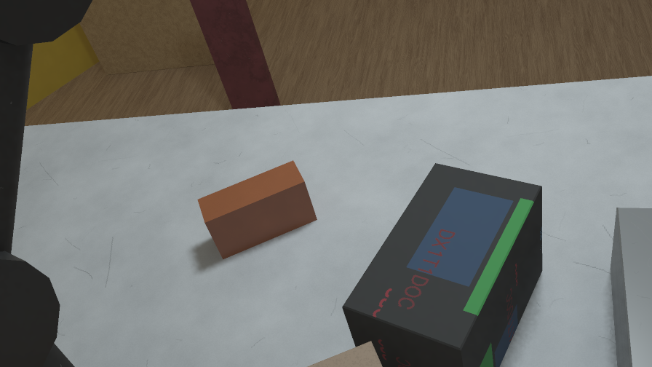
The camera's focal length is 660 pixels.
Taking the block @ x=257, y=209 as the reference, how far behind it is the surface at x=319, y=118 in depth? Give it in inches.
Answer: 5.0
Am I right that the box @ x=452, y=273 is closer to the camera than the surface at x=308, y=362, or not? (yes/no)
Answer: Yes.
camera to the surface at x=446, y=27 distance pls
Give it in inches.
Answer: 93.2
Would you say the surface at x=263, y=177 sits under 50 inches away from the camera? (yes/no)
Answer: Yes.
